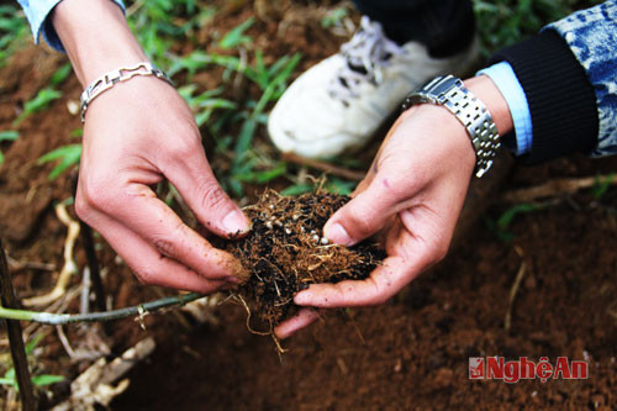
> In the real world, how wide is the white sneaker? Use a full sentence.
The width across the white sneaker works out to 87 mm.
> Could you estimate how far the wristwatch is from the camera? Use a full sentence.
In this image, the depth of the wristwatch is roughly 457 mm.
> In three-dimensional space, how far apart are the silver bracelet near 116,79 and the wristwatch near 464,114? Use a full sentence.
The wristwatch near 464,114 lies at a distance from the silver bracelet near 116,79 of about 242 mm.
